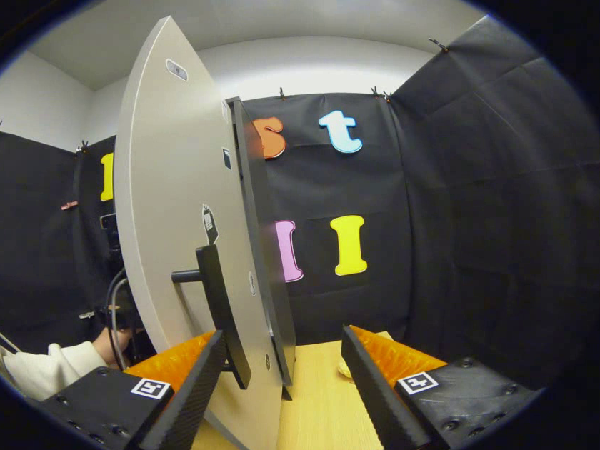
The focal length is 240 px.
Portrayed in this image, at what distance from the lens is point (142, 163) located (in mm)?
111

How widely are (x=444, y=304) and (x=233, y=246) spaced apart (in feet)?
2.74

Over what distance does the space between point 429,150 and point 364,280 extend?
2.134 feet

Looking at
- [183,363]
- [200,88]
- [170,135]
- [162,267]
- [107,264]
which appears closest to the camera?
[183,363]

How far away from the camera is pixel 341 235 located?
89.5cm

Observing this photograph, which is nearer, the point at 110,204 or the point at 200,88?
the point at 200,88

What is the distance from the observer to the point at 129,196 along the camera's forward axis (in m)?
0.10

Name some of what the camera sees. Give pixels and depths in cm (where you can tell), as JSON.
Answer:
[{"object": "light wooden tabletop", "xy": [321, 416]}, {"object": "door", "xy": [178, 238], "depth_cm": 14.8}, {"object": "pale coaster", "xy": [343, 366]}]

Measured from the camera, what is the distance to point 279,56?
3.174 ft

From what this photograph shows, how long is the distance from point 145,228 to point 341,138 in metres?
0.93

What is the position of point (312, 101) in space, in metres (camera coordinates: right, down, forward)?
(0.070, -0.643, 0.907)

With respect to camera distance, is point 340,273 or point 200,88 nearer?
point 200,88

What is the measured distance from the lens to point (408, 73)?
97.5cm

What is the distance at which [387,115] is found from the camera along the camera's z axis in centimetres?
92.5

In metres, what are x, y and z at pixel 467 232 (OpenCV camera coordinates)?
(0.563, 0.025, 0.617)

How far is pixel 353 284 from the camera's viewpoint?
0.90 m

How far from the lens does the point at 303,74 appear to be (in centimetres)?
94.6

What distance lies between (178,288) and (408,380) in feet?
0.47
